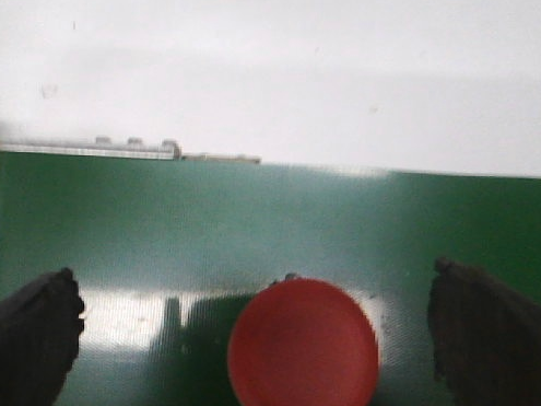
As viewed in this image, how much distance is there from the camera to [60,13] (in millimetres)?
299

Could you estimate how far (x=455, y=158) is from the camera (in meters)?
0.294

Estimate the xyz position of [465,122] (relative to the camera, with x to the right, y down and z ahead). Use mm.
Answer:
(108, -45, 301)

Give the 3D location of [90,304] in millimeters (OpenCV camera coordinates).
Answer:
(-69, 39, 206)

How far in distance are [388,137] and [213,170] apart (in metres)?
0.118

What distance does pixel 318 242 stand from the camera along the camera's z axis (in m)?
0.216

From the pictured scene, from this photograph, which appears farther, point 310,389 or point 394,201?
point 394,201

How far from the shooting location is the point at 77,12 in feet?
0.985

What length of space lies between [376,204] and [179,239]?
0.081 meters

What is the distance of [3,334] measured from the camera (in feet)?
0.263

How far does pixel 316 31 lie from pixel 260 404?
0.750ft

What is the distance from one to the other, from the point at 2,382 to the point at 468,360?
73mm

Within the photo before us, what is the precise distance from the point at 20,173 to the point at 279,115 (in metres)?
0.137

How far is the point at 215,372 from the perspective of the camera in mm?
202

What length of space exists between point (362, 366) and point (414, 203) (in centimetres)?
9.4

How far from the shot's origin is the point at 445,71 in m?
0.308

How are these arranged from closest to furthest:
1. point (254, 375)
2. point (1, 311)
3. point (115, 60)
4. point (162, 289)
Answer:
point (1, 311)
point (254, 375)
point (162, 289)
point (115, 60)

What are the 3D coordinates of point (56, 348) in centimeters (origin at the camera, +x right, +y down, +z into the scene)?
(-3.7, 2.5, 9.3)

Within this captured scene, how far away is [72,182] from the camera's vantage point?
8.43 inches

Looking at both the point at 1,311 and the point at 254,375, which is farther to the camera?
the point at 254,375

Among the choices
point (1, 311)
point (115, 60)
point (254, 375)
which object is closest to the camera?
point (1, 311)

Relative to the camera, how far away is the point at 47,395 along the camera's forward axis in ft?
0.290

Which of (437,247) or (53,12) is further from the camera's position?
(53,12)
